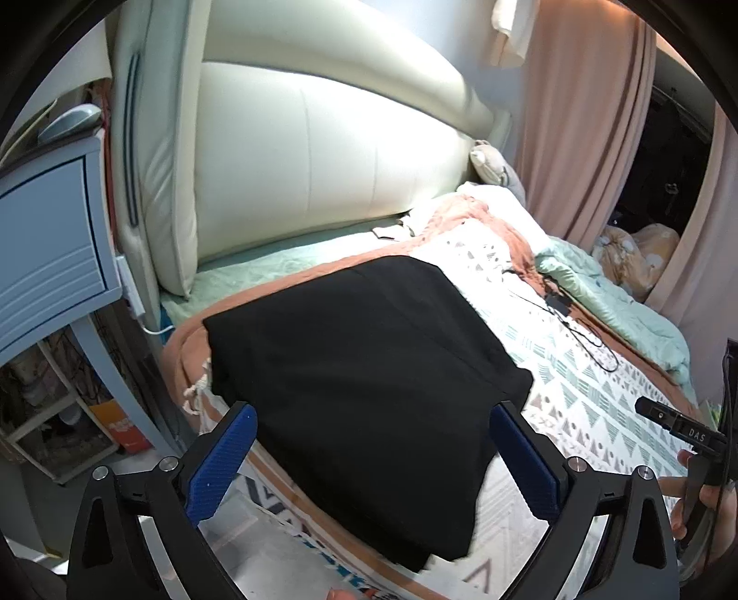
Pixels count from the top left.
Query: Give me the depth of the point at x=484, y=129. Round it. Use a full sentence.
Result: The depth of the point at x=484, y=129 is 117 cm.
Query: please estimate depth for the point at x=294, y=210
Round it. Use a full sentence.
Result: In camera coordinates, the point at x=294, y=210 has a depth of 54 cm.
Query: Depth check: which is nearer the camera, the point at x=401, y=75 or the point at x=249, y=286? Use a full sentence.
Result: Depth-wise, of the point at x=401, y=75 and the point at x=249, y=286, the nearer is the point at x=249, y=286.
Query: Is the point at x=310, y=271 set back farther from the camera than the point at x=384, y=186? (yes/no)
Result: No.
Query: depth of the point at x=355, y=203
Round it. Use a full sentence.
Result: From the lens, the point at x=355, y=203 is about 67 cm away.
Query: How far off is the point at x=249, y=286 from the point at x=484, y=129? Round it. Use a full sentence.
Result: The point at x=484, y=129 and the point at x=249, y=286 sit about 142 cm from each other.
Query: What is the direct line distance between the point at x=294, y=210 and the point at x=355, y=203? Round it. Use a full sentence.
Result: The distance of the point at x=294, y=210 from the point at x=355, y=203 is about 19 cm.
